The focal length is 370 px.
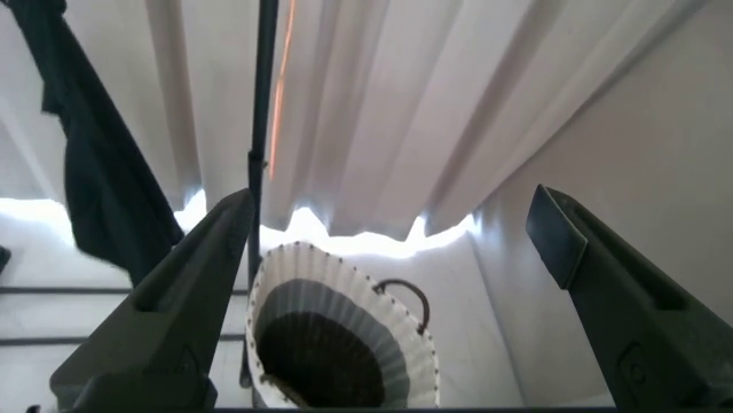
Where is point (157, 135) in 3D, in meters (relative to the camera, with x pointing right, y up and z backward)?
(-0.572, 0.192, -1.019)

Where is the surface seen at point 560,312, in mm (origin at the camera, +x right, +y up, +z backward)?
(621, -338, -1162)

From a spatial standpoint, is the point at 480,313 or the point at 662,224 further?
the point at 480,313

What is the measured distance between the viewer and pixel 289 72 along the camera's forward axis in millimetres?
898

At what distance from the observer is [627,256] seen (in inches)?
6.08

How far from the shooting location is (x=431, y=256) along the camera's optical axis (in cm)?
148.0

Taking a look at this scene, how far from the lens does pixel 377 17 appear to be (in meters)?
0.815

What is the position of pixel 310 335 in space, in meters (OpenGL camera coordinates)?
(-0.153, -0.373, -1.061)

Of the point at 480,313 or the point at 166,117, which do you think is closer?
the point at 166,117

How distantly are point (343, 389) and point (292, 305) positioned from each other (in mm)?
267

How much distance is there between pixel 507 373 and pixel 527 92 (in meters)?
0.944

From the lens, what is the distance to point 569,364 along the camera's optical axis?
1.109 meters

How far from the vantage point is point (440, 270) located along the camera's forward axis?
146.0 centimetres

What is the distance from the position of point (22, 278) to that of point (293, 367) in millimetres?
827

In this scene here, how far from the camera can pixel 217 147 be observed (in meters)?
1.054

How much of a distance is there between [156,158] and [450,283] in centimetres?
110.2

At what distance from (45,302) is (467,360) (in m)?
1.323

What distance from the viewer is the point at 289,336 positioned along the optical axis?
104.0 centimetres

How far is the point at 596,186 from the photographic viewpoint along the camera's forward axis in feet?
3.611

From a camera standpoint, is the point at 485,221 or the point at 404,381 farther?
the point at 485,221

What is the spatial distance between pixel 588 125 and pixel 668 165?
0.266 metres
